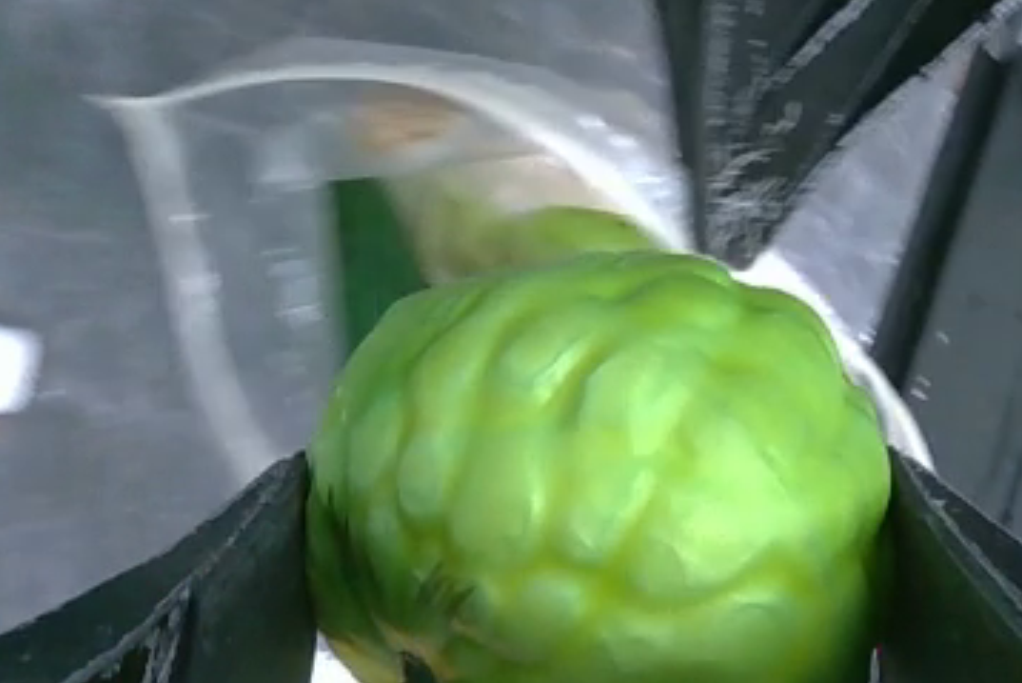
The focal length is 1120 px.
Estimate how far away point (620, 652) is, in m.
0.110
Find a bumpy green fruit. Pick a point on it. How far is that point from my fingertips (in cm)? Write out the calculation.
Where the fingertips would meet: at (606, 485), depth: about 14.9 cm
Bumpy green fruit: at (598, 470), depth: about 11.3 cm
Ahead = object depth - fingertip depth = 11.3 - 14.9 = -3.6 cm
Right of the fingertips: about 0.0 cm
Down from the fingertips: about -0.6 cm
Straight-line distance = sqrt(ahead^2 + right^2 + down^2) = sqrt((-3.6)^2 + 0.0^2 + (-0.6)^2) = 3.6 cm
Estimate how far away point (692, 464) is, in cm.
11.4
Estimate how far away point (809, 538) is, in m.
0.117
